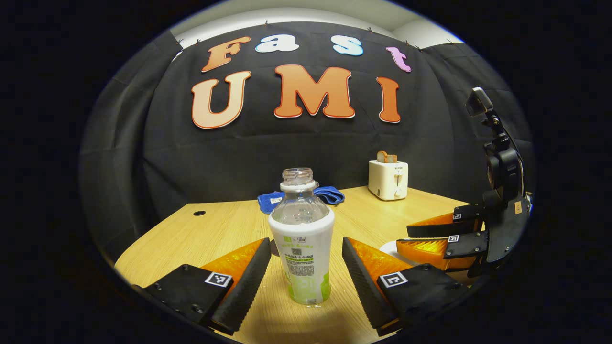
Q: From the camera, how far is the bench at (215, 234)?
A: Approx. 326 mm
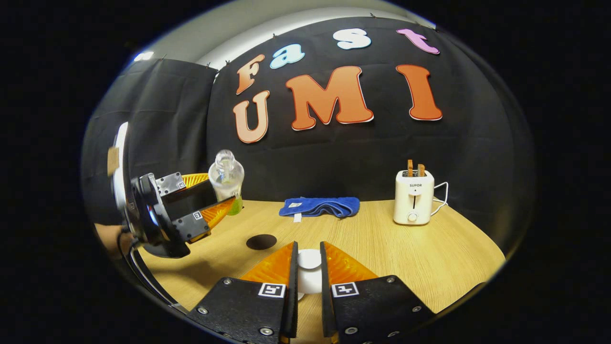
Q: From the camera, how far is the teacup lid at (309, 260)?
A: Approx. 115 mm
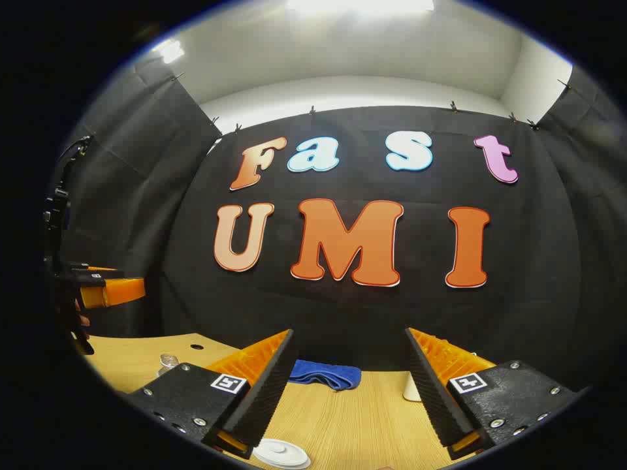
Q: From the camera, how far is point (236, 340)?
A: Approx. 679 mm
